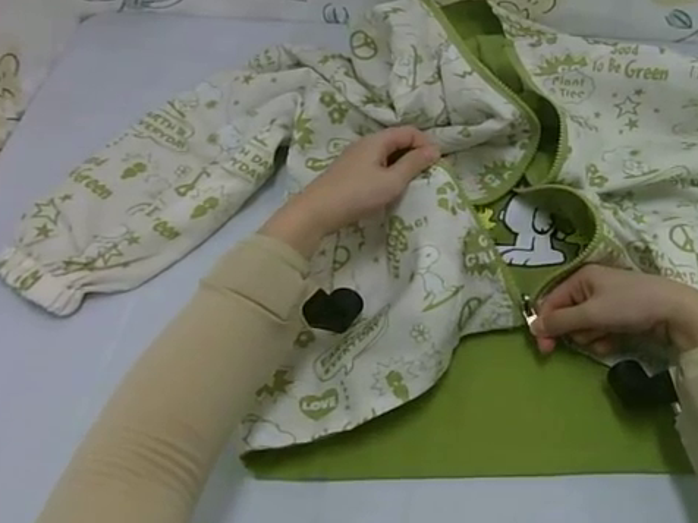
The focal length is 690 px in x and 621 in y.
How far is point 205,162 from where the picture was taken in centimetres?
65.2

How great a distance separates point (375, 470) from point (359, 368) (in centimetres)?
7.7

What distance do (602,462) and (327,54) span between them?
1.504 ft

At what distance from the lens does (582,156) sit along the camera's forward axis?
545 millimetres

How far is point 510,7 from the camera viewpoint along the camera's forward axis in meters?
0.686

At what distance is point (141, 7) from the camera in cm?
77.1

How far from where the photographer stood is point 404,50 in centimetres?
55.7

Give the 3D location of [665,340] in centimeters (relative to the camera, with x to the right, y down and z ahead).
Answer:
(21.9, 6.3, 45.9)

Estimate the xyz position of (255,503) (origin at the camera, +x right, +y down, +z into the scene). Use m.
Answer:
(-0.057, 0.174, 0.505)

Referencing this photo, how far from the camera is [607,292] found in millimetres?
465

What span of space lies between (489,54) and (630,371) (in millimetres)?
357

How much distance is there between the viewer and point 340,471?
0.507 metres

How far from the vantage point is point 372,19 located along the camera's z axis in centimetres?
59.1

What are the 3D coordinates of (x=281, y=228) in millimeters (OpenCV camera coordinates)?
(-43, -26, 477)

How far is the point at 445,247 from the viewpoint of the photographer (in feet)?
1.640

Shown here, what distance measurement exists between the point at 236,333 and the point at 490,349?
202 mm

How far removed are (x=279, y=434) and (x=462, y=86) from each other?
318mm
